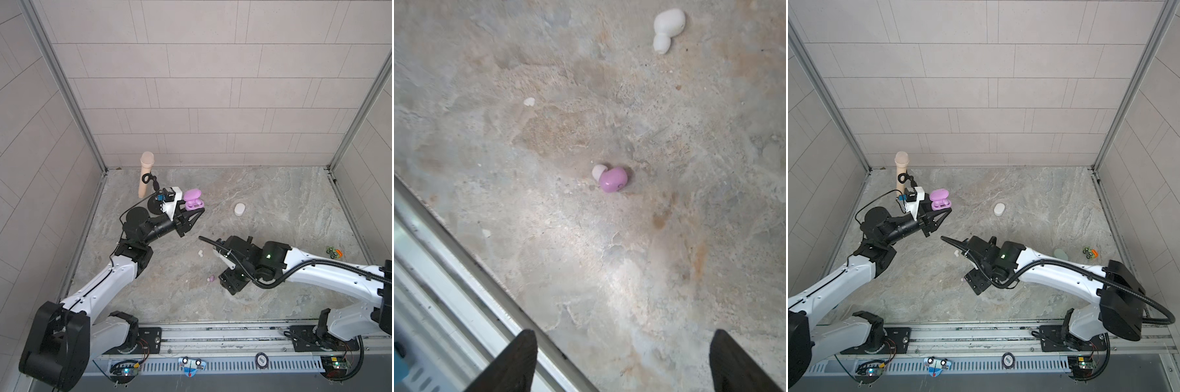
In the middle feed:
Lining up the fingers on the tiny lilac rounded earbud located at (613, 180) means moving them 0.006 metres to the left and 0.021 metres up.
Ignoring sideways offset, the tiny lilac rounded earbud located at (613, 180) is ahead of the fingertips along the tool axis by 0.105 metres.
